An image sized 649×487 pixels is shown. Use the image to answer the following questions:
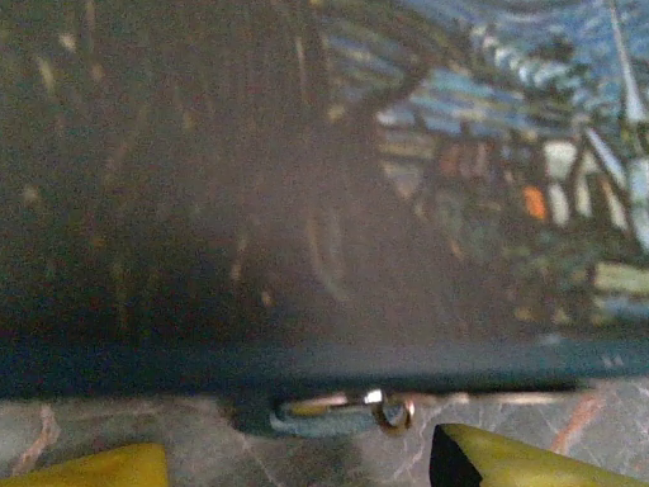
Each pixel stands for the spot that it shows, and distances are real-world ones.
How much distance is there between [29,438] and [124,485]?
0.092ft

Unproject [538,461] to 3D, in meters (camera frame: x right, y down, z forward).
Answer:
(0.032, 0.033, 0.076)

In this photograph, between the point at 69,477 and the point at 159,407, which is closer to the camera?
the point at 69,477

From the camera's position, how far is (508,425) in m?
0.125

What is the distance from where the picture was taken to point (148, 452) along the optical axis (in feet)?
0.270

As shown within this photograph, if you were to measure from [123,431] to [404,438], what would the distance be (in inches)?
2.43

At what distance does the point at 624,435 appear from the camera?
13.8cm

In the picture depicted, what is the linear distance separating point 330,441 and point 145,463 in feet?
0.138

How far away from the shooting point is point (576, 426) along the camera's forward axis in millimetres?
133

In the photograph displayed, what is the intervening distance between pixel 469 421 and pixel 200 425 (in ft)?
0.213

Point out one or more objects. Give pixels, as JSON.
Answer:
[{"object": "tiny dark metal padlock", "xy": [337, 414]}, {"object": "blue night-sky-painted box", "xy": [271, 190]}]

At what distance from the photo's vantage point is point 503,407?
0.126 m

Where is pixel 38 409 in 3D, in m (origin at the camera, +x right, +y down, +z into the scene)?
(-0.053, 0.031, 0.088)

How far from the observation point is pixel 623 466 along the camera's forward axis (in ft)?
0.443

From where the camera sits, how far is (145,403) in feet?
0.312

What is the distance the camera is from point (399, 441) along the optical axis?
113 millimetres

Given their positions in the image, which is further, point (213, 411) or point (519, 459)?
point (213, 411)
